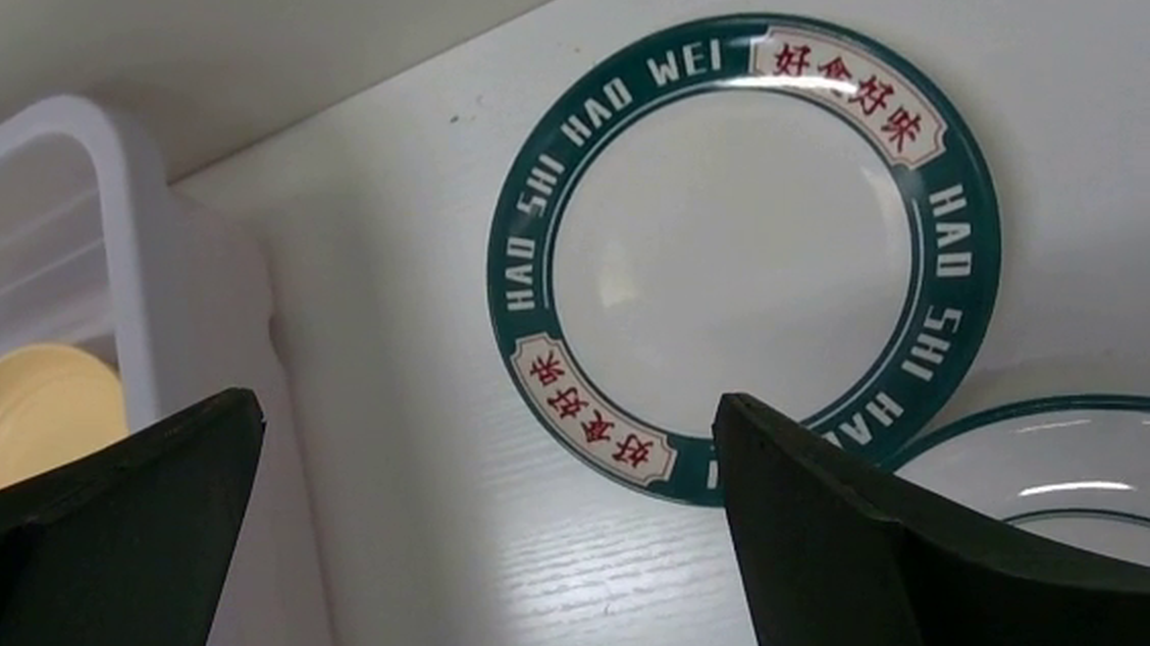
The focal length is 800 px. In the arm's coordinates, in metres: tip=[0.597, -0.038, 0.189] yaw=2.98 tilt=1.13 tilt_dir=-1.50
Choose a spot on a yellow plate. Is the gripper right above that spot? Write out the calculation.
Yellow plate: at (45, 406)
Where the gripper would land: (692, 441)
Error right in the image: about -0.347 m
Error up in the image: about 0.022 m
Image right, in the arm's axes = (cos(yaw), sin(yaw)) = (cos(2.98), sin(2.98)) = (-0.987, 0.161)
Image up, in the arm's axes = (-sin(yaw), cos(yaw)) = (-0.161, -0.987)
Move = error right * image right + error up * image up = -0.347 * (-0.987, 0.161) + 0.022 * (-0.161, -0.987) = (0.339, -0.078) m
Target = tip + move = (0.597, -0.038) + (0.339, -0.078) = (0.936, -0.116) m
Length of the move = sqrt(0.339^2 + (-0.078)^2) = 0.348 m
Lined up (within 0.02 m)? 0.348 >= 0.02, so no
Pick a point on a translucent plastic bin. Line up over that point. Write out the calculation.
Translucent plastic bin: at (51, 233)
Where the gripper would land: (692, 441)
Error right in the image: about -0.284 m
Error up in the image: about 0.099 m
Image right, in the arm's axes = (cos(yaw), sin(yaw)) = (cos(2.98), sin(2.98)) = (-0.987, 0.161)
Image up, in the arm's axes = (-sin(yaw), cos(yaw)) = (-0.161, -0.987)
Move = error right * image right + error up * image up = -0.284 * (-0.987, 0.161) + 0.099 * (-0.161, -0.987) = (0.264, -0.143) m
Target = tip + move = (0.597, -0.038) + (0.264, -0.143) = (0.861, -0.181) m
Length of the move = sqrt(0.264^2 + (-0.143)^2) = 0.300 m
Already lined up (within 0.02 m)? 0.300 >= 0.02, so no
